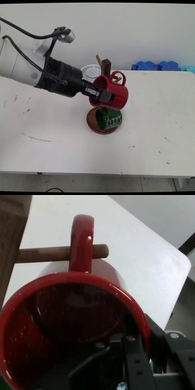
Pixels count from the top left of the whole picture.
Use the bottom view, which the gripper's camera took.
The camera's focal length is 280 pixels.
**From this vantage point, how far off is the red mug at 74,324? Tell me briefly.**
0.24 metres from the camera.

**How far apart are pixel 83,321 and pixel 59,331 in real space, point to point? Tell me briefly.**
0.02 metres

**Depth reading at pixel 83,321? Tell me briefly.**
Approximately 0.24 metres.

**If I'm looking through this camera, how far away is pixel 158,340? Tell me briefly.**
Looks like 0.15 metres.

